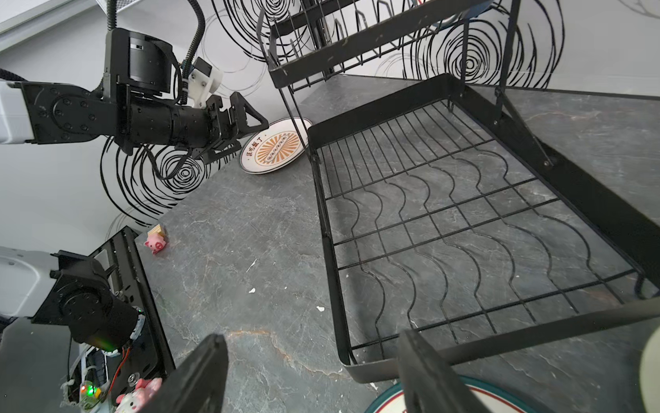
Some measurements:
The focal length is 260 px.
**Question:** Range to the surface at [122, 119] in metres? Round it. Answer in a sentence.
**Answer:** The surface at [122, 119] sits about 0.30 metres away.

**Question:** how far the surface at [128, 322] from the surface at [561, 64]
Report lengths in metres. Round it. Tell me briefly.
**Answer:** Around 0.82 metres, point to point.

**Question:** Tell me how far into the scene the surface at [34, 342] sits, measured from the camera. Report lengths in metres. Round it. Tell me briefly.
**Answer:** About 0.47 metres.

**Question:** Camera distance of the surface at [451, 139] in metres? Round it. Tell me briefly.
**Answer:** 0.44 metres.

